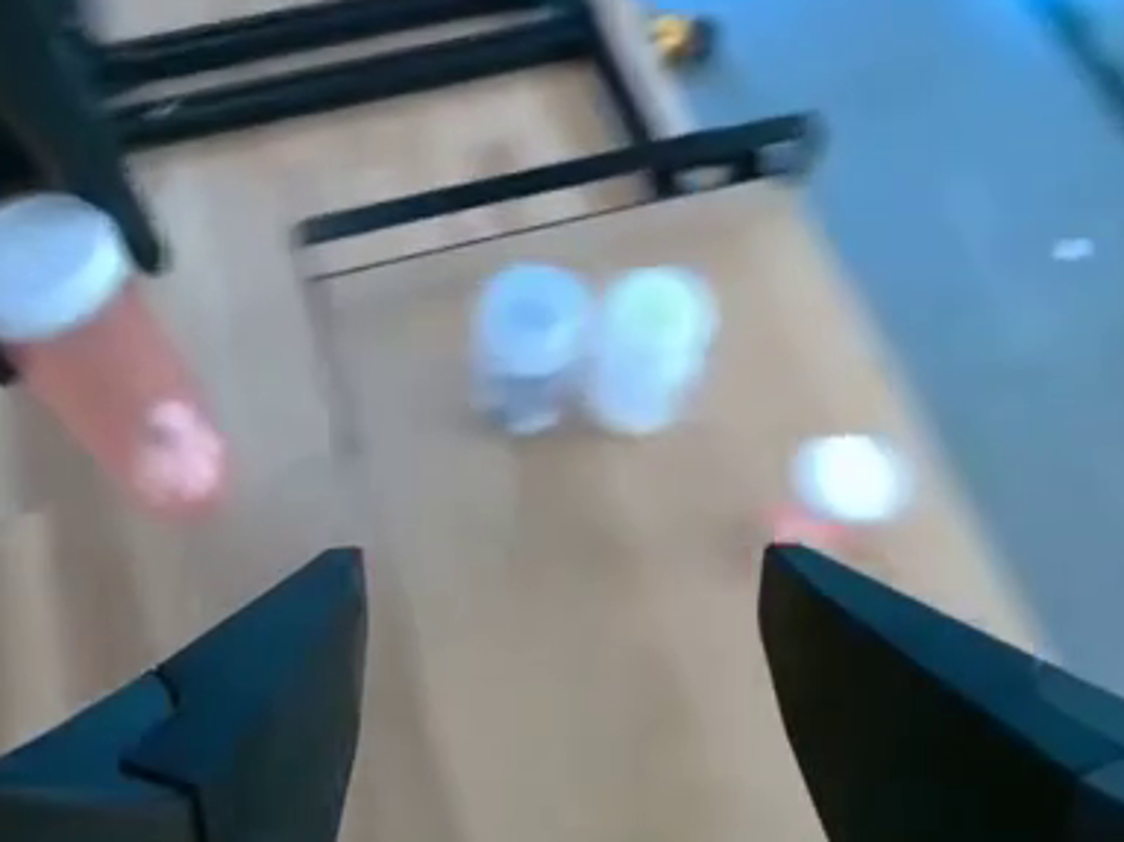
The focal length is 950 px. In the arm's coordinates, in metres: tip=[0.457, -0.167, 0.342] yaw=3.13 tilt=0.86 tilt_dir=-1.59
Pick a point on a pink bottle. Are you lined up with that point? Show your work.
Pink bottle: pixel (36, 262)
Going straight down, the gripper lands at: (519, 803)
Error right in the image ≈ -0.082 m
Error up in the image ≈ 0.058 m
Image right, in the arm's axes = (cos(yaw), sin(yaw)) = (cos(3.13), sin(3.13)) = (-1.000, 0.012)
Image up, in the arm's axes = (-sin(yaw), cos(yaw)) = (-0.012, -1.000)
Move = error right × image right + error up × image up = -0.082 × (-1.000, 0.012) + 0.058 × (-0.012, -1.000) = (0.081, -0.059) m
Goal = tip + move = (0.457, -0.167) + (0.081, -0.059) = (0.538, -0.226) m
Length of the move = √(0.081² + (-0.059)²) = 0.100 m
Lined up (within 0.02 m)? 0.100 ≥ 0.02, so no
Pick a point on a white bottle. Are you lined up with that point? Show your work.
White bottle: pixel (538, 300)
Going straight down, the gripper lands at: (519, 803)
Error right in the image ≈ 0.005 m
Error up in the image ≈ 0.136 m
Image right, in the arm's axes = (cos(yaw), sin(yaw)) = (cos(3.13), sin(3.13)) = (-1.000, 0.012)
Image up, in the arm's axes = (-sin(yaw), cos(yaw)) = (-0.012, -1.000)
Move = error right × image right + error up × image up = 0.005 × (-1.000, 0.012) + 0.136 × (-0.012, -1.000) = (-0.007, -0.136) m
Goal = tip + move = (0.457, -0.167) + (-0.007, -0.136) = (0.450, -0.303) m
Length of the move = √((-0.007)² + (-0.136)²) = 0.136 m
Lined up (within 0.02 m)? 0.136 ≥ 0.02, so no
